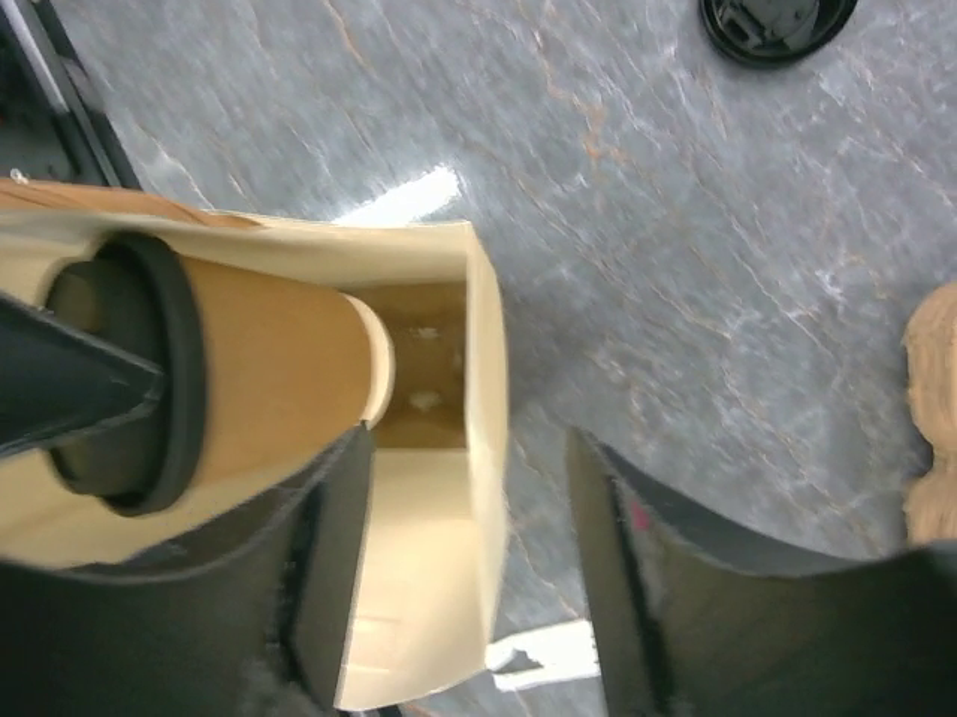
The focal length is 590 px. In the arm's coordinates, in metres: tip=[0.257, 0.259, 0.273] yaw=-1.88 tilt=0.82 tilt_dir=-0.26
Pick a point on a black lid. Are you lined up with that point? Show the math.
Black lid: pixel (763, 33)
Where the gripper would land if lowered straight down: (495, 373)
Error right in the picture ≈ 0.173 m
Error up in the picture ≈ 0.216 m
Picture right, in the arm's axes = (cos(yaw), sin(yaw)) = (cos(-1.88), sin(-1.88)) = (-0.304, -0.953)
Picture up, in the arm's axes = (-sin(yaw), cos(yaw)) = (0.953, -0.304)
Move = error right · picture right + error up · picture up = 0.173 · (-0.304, -0.953) + 0.216 · (0.953, -0.304) = (0.153, -0.231) m
New position = tip + move = (0.257, 0.259) + (0.153, -0.231) = (0.410, 0.028) m
Distance to move = √(0.153² + (-0.231)²) = 0.277 m
Lined up (within 0.02 m)? 0.277 ≥ 0.02, so no
